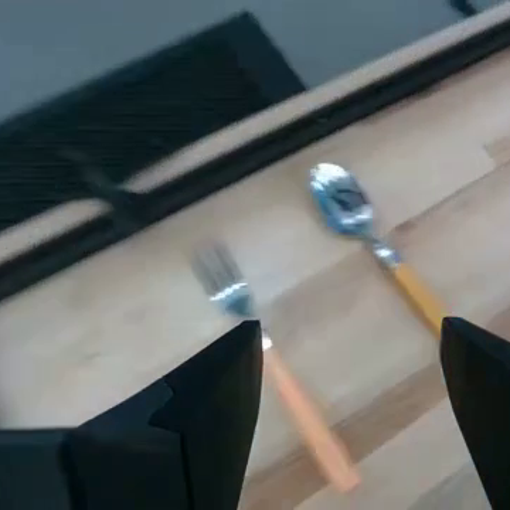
**Question:** How far does the spoon near (378, 251) sit to either side of the jaws, in centimetres?
**Answer:** right by 4.5 cm

**Question:** how far is the spoon near (378, 251) in front of gripper along the direction its pointing
Report lengths in centimetres.
**Answer:** 25.2 cm

